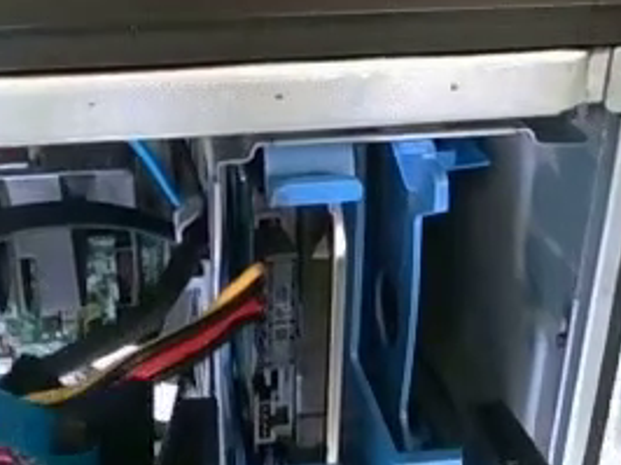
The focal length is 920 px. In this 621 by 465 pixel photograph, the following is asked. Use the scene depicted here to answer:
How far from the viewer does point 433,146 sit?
0.604ft

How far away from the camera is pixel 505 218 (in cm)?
22.0

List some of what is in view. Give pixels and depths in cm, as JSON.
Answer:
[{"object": "disk", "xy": [311, 368], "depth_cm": 19.0}]

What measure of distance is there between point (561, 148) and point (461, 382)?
85mm

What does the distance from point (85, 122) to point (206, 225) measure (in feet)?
0.217

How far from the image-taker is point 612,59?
0.150 meters

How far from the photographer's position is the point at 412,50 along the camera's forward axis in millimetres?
142

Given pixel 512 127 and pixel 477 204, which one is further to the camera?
pixel 477 204

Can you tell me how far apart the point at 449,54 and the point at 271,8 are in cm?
3.0

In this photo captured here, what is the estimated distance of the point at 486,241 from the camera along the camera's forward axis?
0.229 metres

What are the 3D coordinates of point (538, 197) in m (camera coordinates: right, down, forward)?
(0.050, -0.008, 0.205)

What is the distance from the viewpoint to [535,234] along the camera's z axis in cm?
20.8

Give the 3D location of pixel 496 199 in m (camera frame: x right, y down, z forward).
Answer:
(0.044, -0.008, 0.222)

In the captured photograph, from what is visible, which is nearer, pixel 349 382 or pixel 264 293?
pixel 264 293

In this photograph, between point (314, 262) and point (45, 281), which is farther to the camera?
point (45, 281)

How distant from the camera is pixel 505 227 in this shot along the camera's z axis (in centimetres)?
22.0

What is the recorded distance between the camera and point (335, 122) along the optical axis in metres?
0.145

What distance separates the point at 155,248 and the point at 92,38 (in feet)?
0.369
